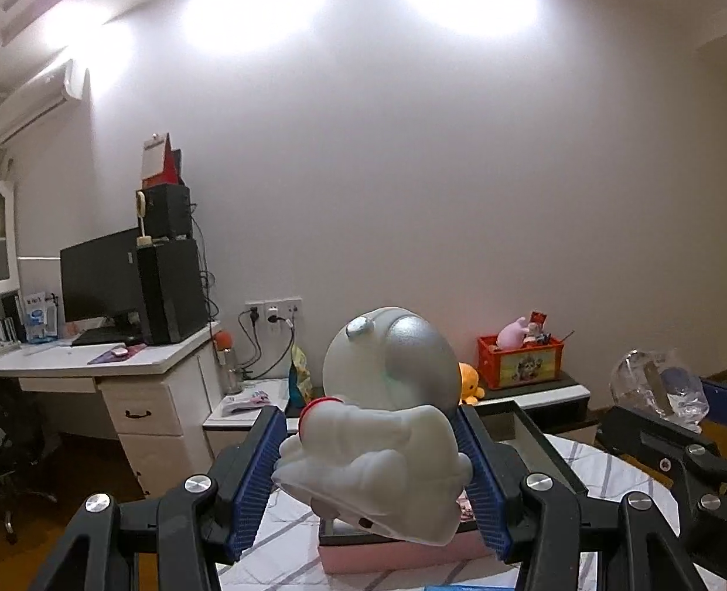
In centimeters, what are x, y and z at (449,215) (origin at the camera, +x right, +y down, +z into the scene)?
(35.1, -33.1, 143.1)

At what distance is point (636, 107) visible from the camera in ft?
4.375

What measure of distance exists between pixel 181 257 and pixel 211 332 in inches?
12.76

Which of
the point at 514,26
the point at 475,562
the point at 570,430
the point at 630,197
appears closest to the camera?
the point at 475,562

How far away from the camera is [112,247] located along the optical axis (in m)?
1.275

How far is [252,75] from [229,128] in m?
0.270

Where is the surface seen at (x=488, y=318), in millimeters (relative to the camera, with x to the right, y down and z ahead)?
(542, 95, 1497)

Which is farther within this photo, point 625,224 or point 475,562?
point 625,224

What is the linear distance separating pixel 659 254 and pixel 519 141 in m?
1.010

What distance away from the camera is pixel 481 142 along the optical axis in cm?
138.3

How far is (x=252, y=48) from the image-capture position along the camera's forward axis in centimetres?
130.5

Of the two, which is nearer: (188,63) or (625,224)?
(188,63)

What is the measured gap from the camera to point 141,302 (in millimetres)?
1123

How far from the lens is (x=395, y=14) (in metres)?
1.284

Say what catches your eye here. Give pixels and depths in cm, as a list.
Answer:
- pink-sided storage tray (391, 558): 28.0 cm
- striped bedsheet (280, 584): 26.4 cm

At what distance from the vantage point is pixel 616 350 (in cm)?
152.8

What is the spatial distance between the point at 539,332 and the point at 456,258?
48.6cm

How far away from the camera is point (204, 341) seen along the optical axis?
1286 mm
